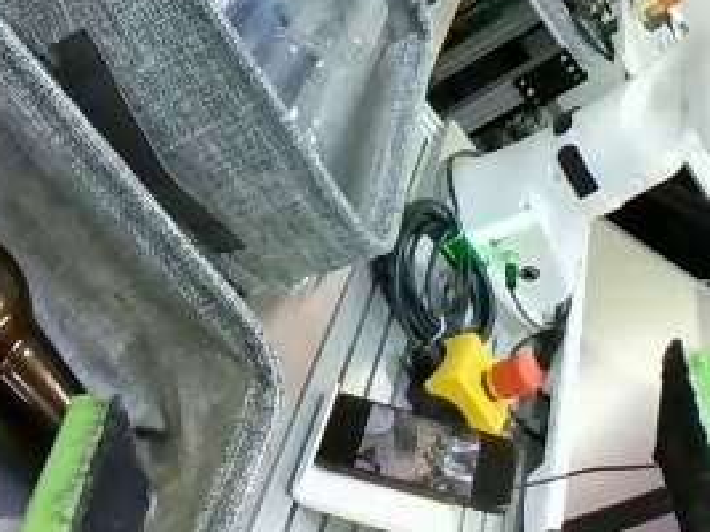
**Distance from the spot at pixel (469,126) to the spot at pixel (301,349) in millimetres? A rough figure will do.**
1709 mm.

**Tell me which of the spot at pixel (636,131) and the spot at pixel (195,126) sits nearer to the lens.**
The spot at pixel (195,126).

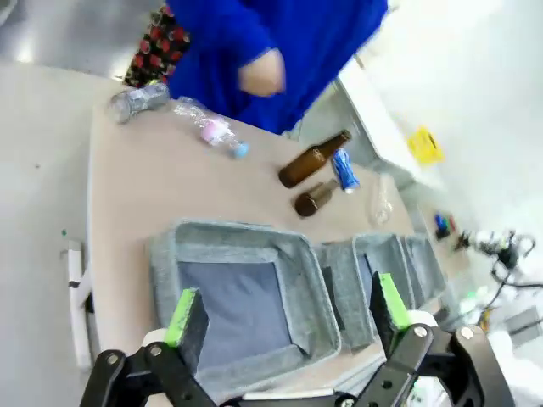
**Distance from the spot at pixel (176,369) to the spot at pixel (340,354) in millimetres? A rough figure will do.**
580 mm.

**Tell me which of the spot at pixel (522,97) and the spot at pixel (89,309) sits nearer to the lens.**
The spot at pixel (89,309).

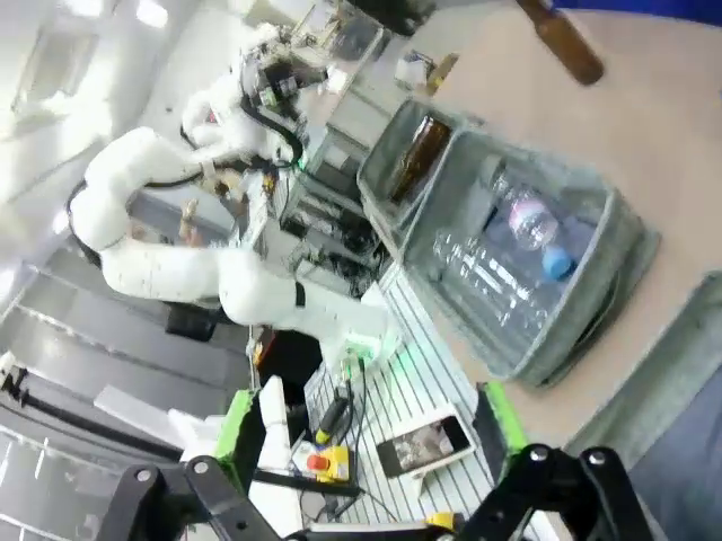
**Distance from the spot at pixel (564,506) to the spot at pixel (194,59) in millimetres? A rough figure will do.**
6213 mm.

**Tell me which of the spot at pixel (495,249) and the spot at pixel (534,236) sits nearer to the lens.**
The spot at pixel (534,236).

